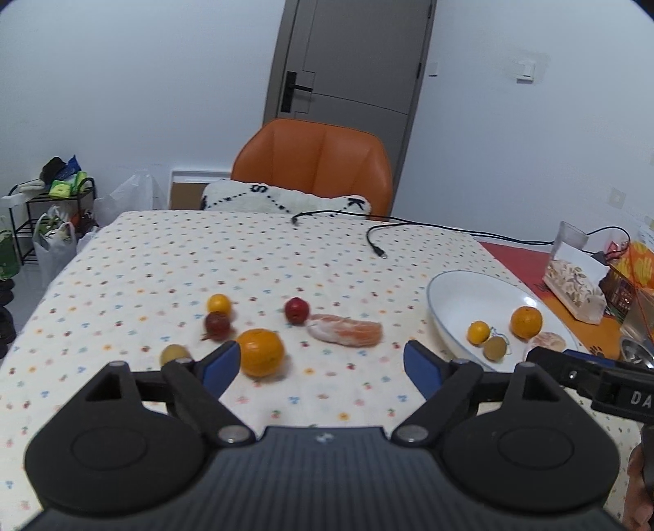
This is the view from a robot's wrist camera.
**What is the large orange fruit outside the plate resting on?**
the dotted tablecloth

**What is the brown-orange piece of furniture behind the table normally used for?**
sitting on

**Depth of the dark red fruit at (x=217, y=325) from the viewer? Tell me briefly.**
Maybe 24.3 centimetres.

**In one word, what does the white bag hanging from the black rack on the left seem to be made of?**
plastic

